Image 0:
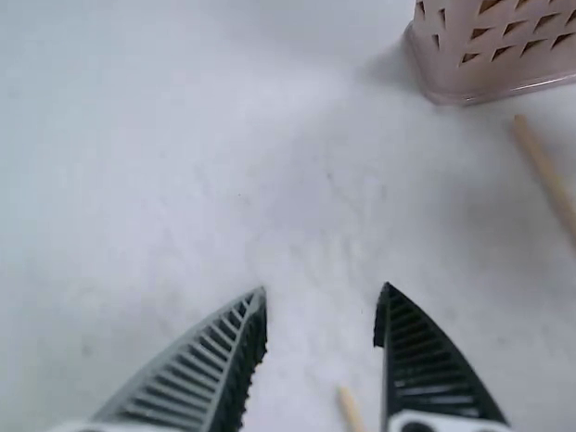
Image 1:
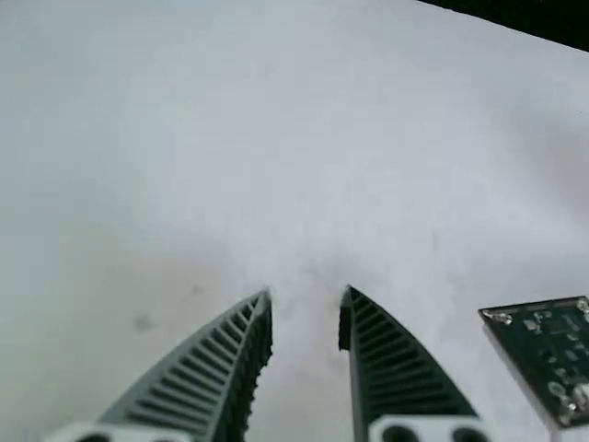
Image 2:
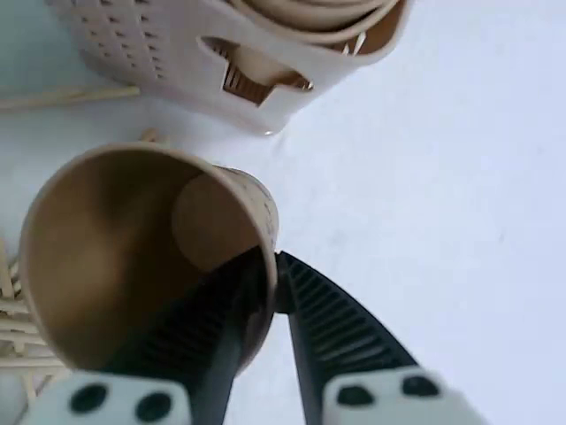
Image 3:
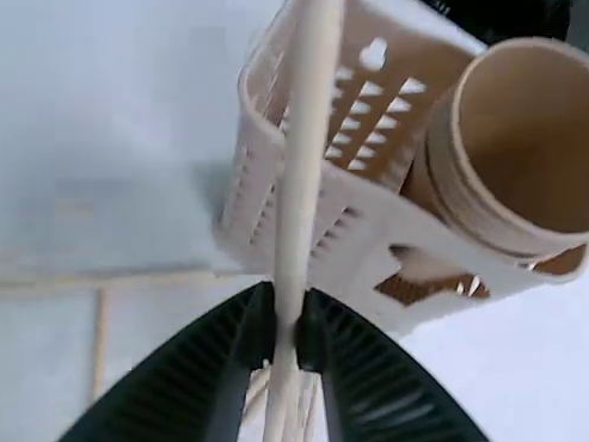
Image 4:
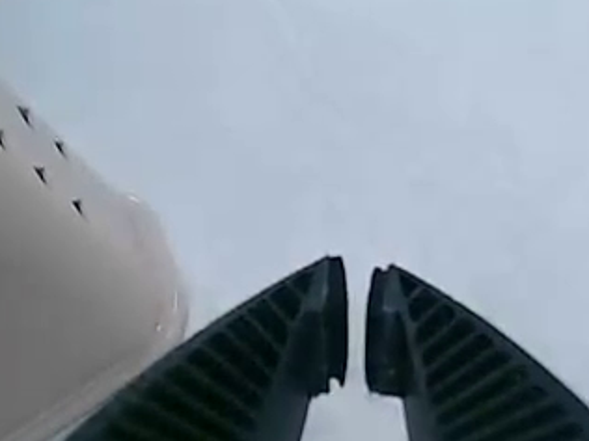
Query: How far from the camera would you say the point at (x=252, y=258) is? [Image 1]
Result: The depth of the point at (x=252, y=258) is 256 mm.
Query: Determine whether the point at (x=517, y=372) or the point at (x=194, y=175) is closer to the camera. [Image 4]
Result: When the point at (x=517, y=372) and the point at (x=194, y=175) are compared by distance to the camera, the closer is the point at (x=517, y=372).
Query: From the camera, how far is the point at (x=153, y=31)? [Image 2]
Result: In camera coordinates, the point at (x=153, y=31) has a depth of 163 mm.
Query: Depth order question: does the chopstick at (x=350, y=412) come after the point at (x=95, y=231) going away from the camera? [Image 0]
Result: No.
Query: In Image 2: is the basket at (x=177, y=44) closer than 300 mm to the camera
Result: Yes.
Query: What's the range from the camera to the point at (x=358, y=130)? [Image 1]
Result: Along the camera's viewing axis, the point at (x=358, y=130) is 314 mm out.
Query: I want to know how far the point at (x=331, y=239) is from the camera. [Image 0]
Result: The point at (x=331, y=239) has a depth from the camera of 215 mm.
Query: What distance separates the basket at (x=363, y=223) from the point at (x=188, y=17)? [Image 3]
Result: Straight-line distance, the basket at (x=363, y=223) to the point at (x=188, y=17): 240 mm.
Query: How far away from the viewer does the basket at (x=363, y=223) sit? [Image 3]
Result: The camera depth at the basket at (x=363, y=223) is 225 mm.
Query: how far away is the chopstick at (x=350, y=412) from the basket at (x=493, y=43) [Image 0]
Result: The vector from the basket at (x=493, y=43) to the chopstick at (x=350, y=412) has a length of 186 mm.
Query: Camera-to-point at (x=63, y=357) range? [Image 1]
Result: The distance from the camera to the point at (x=63, y=357) comes out to 222 mm.
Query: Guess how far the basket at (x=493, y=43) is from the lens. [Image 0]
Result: Measured from the camera, the basket at (x=493, y=43) is 204 mm away.
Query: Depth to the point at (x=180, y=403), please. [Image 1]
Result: Measured from the camera, the point at (x=180, y=403) is 84 mm away.
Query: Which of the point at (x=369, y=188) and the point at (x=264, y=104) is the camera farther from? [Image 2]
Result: When the point at (x=369, y=188) and the point at (x=264, y=104) are compared by camera distance, the farther is the point at (x=369, y=188).
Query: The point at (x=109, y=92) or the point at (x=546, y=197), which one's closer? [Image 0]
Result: Depth-wise, of the point at (x=546, y=197) and the point at (x=109, y=92), the nearer is the point at (x=546, y=197).
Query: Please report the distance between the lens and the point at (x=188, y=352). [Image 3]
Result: From where the picture was taken, the point at (x=188, y=352) is about 106 mm away.
